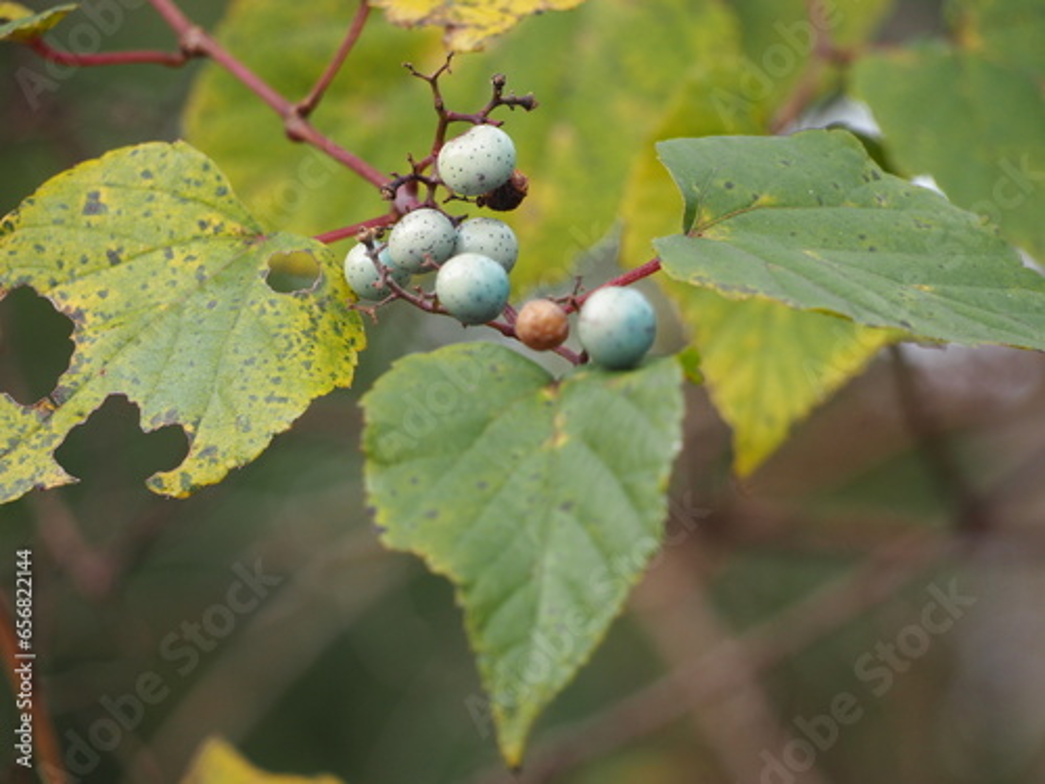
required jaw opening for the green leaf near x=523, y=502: 2.7 centimetres
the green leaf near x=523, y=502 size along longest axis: 3.8 centimetres
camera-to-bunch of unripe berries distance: 16.4 centimetres
